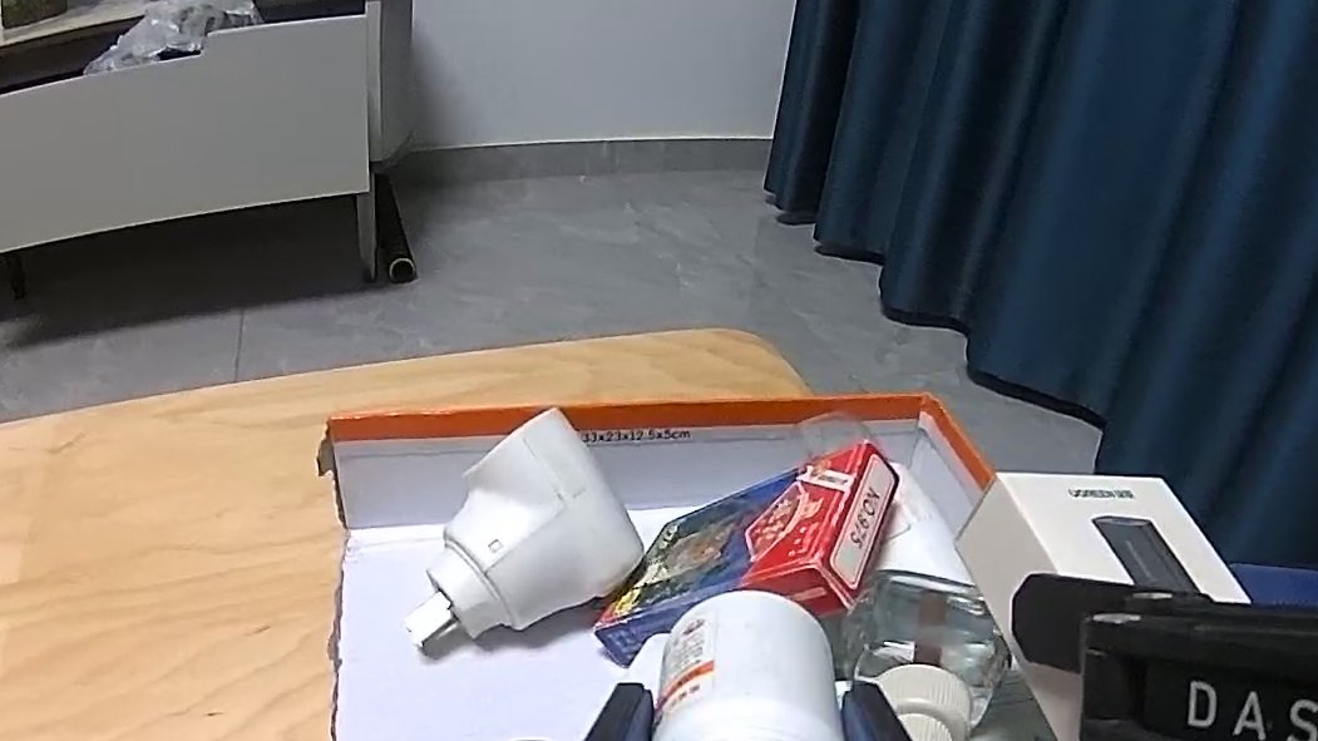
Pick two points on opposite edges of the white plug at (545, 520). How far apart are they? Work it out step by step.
Actual span ≈ 6.3 cm
Endpoints: (434, 592), (606, 482)
Span in pixels = √((606 - 434)² + (592 - 482)²) = 204 px
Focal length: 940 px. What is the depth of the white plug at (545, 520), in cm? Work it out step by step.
Distance from the camera = focal length · actual span / span in pixels = 940 · 6.3 / 204 = 29.0 cm
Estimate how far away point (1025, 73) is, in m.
1.098
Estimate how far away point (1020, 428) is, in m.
1.189
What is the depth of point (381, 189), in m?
1.443
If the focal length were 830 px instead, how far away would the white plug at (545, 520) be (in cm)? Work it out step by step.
Distance from the camera = focal length · actual span / span in pixels = 830 · 6.3 / 204 = 25.6 cm
